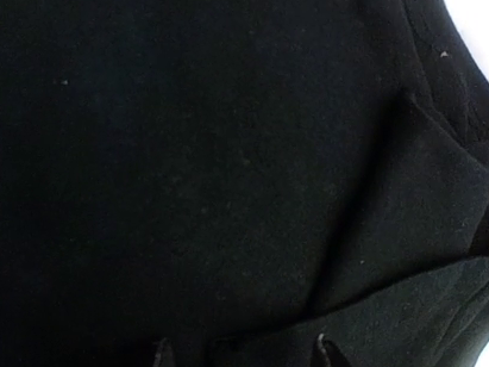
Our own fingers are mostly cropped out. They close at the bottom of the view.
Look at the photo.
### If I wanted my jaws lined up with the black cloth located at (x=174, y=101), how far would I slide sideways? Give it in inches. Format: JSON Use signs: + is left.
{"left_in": 0.6}

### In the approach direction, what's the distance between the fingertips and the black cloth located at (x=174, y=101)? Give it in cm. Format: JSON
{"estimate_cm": 2.9}

